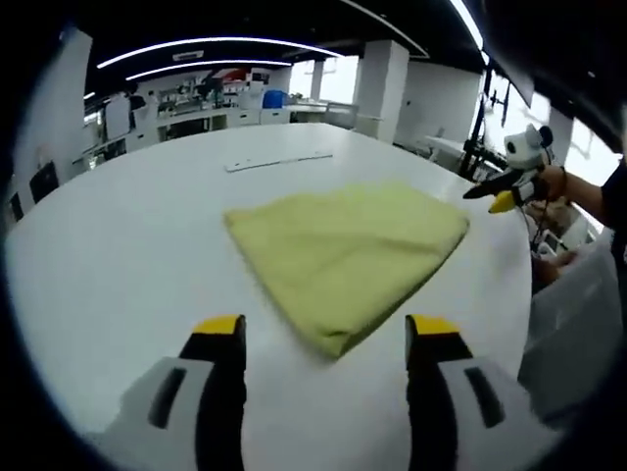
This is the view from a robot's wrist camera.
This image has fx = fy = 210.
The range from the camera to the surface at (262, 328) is 15.2 cm.
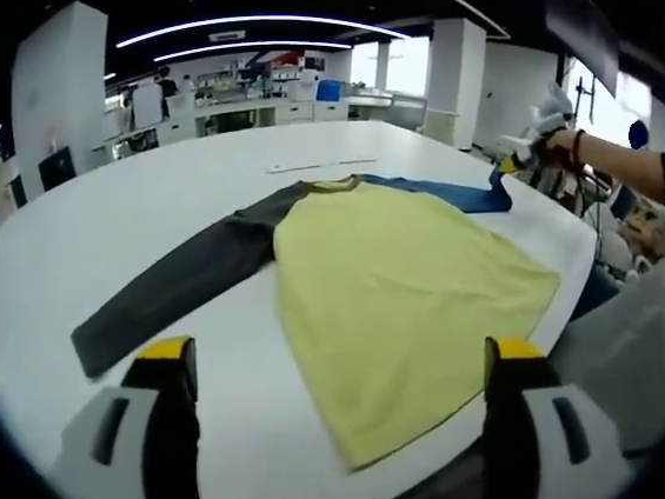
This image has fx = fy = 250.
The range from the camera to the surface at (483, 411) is 15.0 cm.
